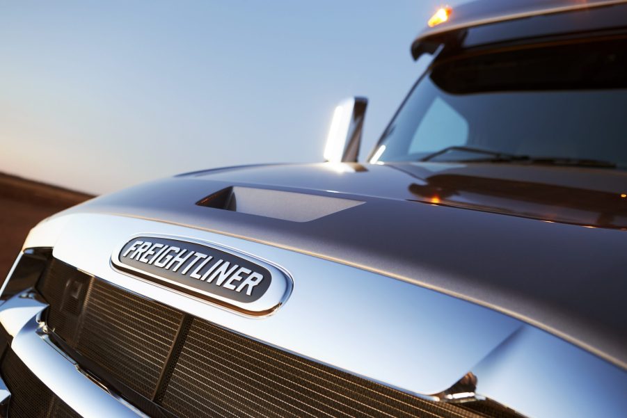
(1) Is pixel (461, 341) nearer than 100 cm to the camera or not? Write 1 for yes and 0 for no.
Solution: 0
